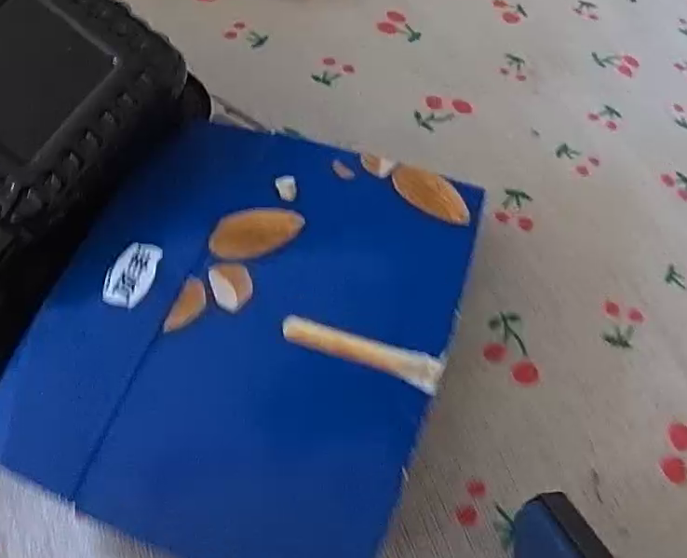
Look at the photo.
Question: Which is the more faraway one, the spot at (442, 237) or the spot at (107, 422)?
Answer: the spot at (442, 237)

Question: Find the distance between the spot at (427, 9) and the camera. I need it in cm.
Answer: around 21.3 centimeters

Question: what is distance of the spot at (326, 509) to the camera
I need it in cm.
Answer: around 9.7 centimeters

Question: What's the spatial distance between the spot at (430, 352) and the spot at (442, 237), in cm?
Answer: around 2.4 centimeters

